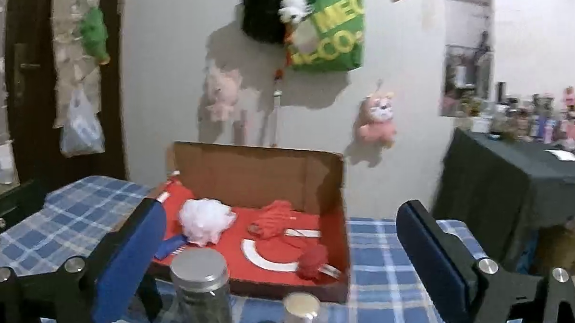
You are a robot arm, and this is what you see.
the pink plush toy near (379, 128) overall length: 231 mm
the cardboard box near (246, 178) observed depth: 606 mm
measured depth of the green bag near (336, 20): 1143 mm
